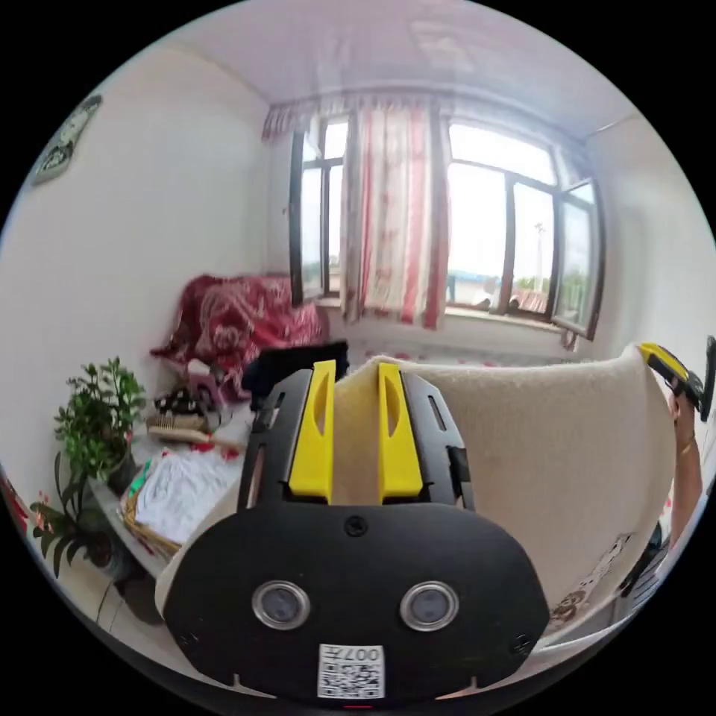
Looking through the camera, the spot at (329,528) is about 1.8 inches away.
